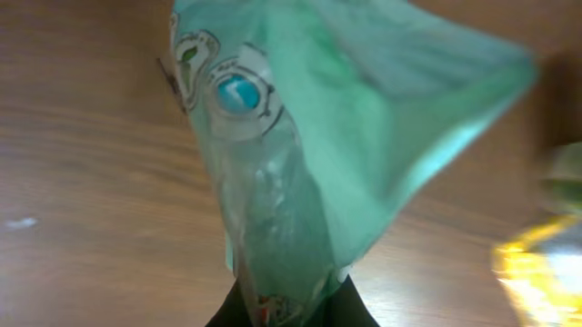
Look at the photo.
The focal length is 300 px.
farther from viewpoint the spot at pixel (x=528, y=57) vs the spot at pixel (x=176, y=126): the spot at pixel (x=528, y=57)
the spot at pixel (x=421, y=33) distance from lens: 27.4 centimeters
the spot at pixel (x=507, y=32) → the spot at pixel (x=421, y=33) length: 7.4 centimeters
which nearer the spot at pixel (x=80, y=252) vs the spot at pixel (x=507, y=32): the spot at pixel (x=80, y=252)
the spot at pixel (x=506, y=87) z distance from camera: 27.7 centimeters
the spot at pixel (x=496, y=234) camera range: 28.3 centimeters
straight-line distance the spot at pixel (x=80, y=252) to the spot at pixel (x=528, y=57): 40.3 centimeters
